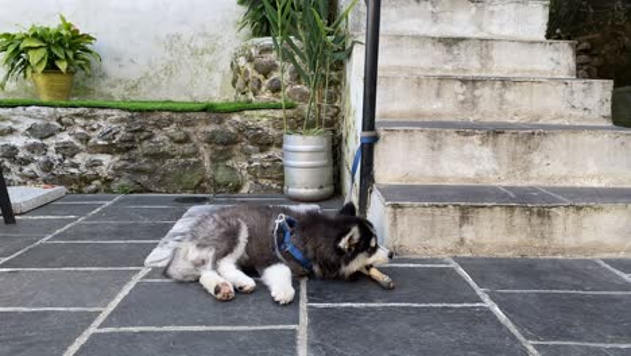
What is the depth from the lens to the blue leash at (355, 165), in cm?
251.0
